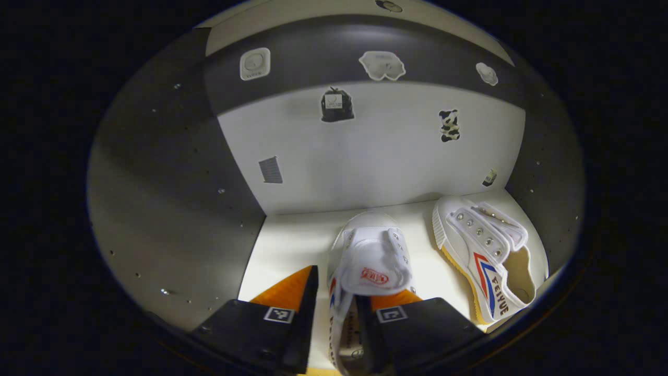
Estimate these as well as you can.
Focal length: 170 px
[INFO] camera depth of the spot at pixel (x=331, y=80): 13.5 cm
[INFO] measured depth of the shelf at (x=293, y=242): 22.4 cm
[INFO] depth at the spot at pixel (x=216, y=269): 13.2 cm
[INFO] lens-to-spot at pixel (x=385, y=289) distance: 8.3 cm
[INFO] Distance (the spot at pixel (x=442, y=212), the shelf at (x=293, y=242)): 21.2 cm
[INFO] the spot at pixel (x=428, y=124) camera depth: 16.3 cm
